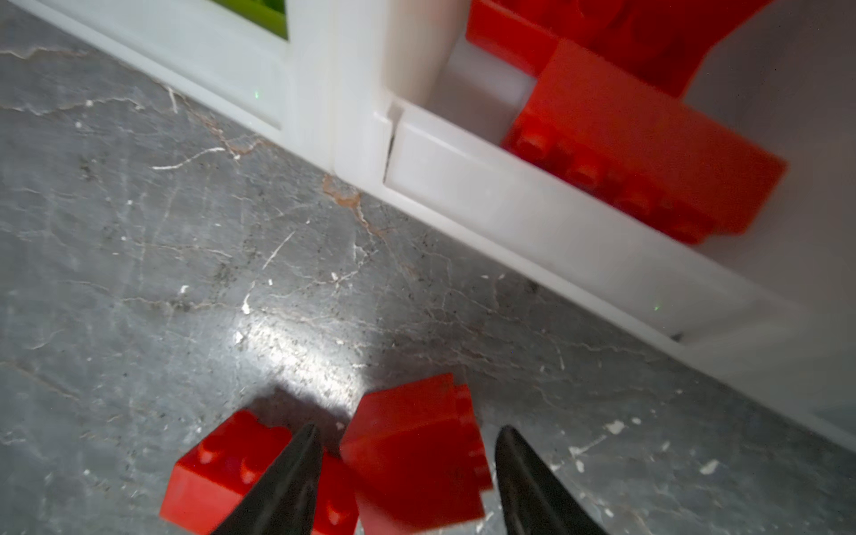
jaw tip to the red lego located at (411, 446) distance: 0.4 centimeters.
